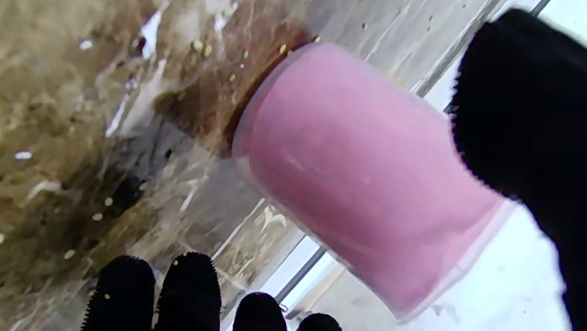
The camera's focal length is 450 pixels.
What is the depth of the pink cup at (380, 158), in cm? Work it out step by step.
True size: about 5.6 cm
Opposite edges: (309, 236), (430, 105)
Apparent size = sqrt((430 - 309)^2 + (236 - 105)^2) = 178 px
Depth = focal length * true size / apparent size = 450 * 5.6 / 178 = 14.2 cm
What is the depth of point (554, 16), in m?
0.514
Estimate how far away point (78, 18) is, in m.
0.078
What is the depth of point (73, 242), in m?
0.123
